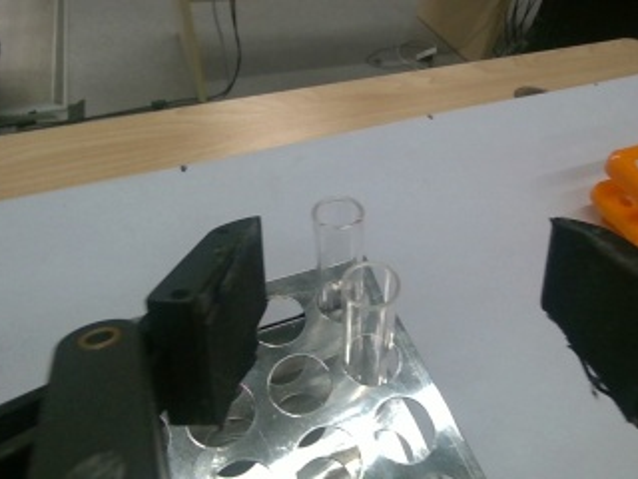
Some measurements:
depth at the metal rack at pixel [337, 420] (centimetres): 12.5
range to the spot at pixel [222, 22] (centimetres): 163.1
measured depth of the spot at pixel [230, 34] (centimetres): 163.7
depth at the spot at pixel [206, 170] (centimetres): 30.4
